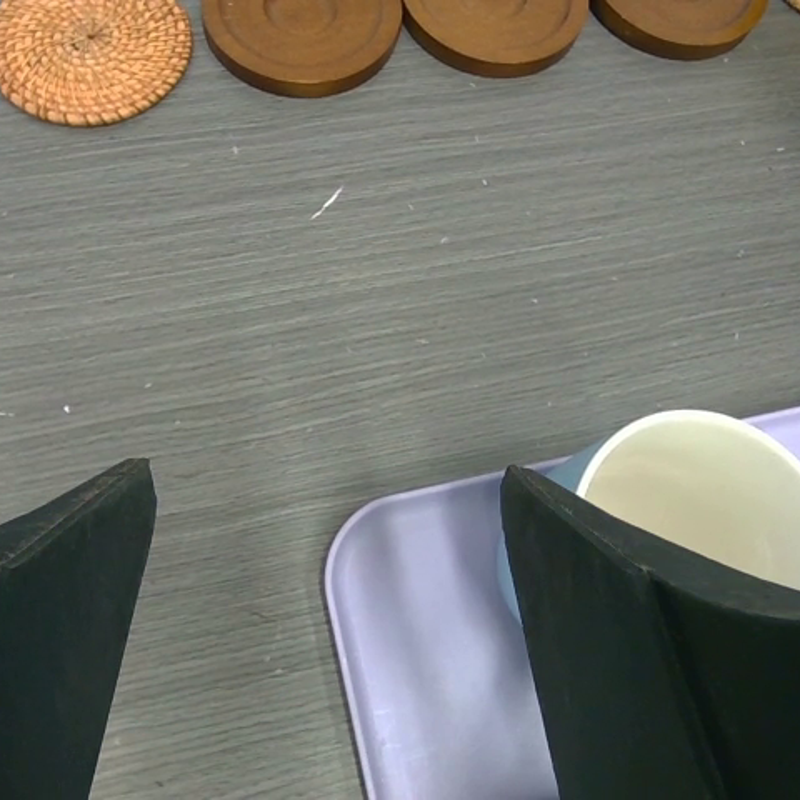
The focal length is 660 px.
distance from fingertips to the woven coaster near (77,62)?
about 30.1 cm
How far should the hand move laterally to line up with the lavender tray near (429,642)?
right 4.0 cm
How much reach is still needed along the approach axis to get level with the lavender tray near (429,642)?
about 1.1 cm
